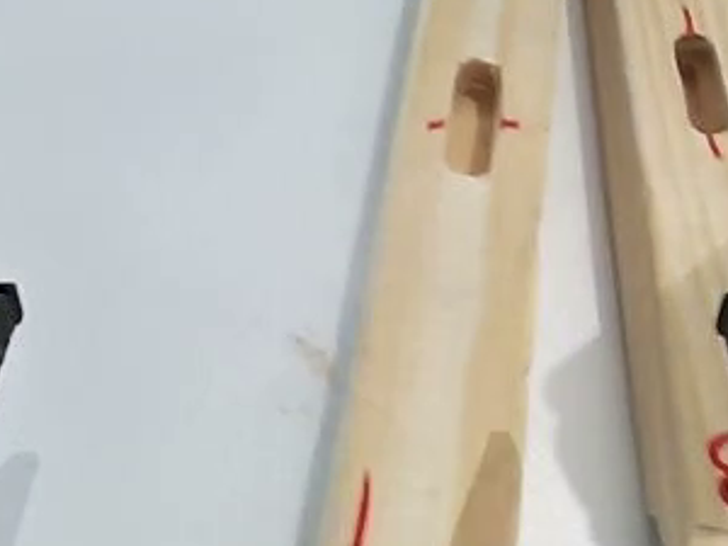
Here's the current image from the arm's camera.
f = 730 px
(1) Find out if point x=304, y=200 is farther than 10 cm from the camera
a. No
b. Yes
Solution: b
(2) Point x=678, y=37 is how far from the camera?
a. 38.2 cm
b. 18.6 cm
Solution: b
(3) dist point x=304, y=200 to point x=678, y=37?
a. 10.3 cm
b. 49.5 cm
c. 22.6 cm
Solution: a
